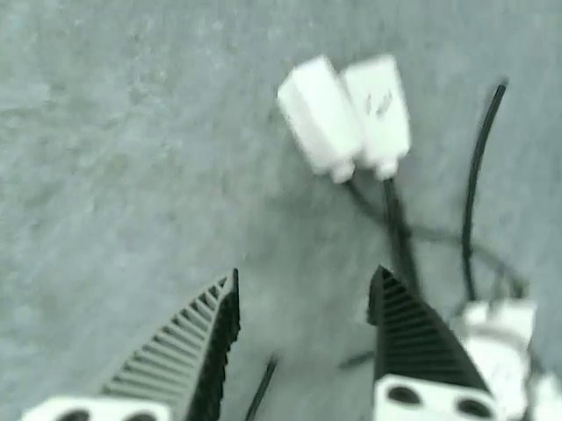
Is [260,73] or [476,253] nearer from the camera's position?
[260,73]

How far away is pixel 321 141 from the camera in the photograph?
0.192 meters

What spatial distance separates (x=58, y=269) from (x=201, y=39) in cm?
13.6

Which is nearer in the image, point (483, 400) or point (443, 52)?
point (483, 400)

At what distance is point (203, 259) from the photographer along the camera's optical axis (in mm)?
203

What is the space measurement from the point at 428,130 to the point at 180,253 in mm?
159

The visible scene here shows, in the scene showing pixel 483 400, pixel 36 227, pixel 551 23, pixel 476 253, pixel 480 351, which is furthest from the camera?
pixel 551 23

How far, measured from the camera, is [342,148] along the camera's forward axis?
19.0 cm

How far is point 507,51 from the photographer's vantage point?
25.0 centimetres

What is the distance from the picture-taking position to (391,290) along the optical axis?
0.110 m

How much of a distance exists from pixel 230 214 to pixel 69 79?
10.2 centimetres

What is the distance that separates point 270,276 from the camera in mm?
210

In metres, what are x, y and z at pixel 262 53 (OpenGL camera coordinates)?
(-0.009, 0.086, -0.216)

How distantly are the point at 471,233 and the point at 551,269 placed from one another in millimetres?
61

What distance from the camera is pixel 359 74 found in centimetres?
20.3

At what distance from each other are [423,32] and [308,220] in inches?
5.28

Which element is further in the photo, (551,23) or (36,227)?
(551,23)

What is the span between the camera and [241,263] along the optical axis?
8.14 inches

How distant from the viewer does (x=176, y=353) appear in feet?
0.290

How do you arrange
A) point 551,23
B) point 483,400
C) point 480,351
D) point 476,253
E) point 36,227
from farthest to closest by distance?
point 551,23, point 476,253, point 480,351, point 36,227, point 483,400

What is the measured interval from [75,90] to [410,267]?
0.656ft

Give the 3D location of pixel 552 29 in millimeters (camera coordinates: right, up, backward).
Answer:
(180, 119, -259)

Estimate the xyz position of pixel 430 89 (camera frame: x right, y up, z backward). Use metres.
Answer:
(0.090, 0.072, -0.237)
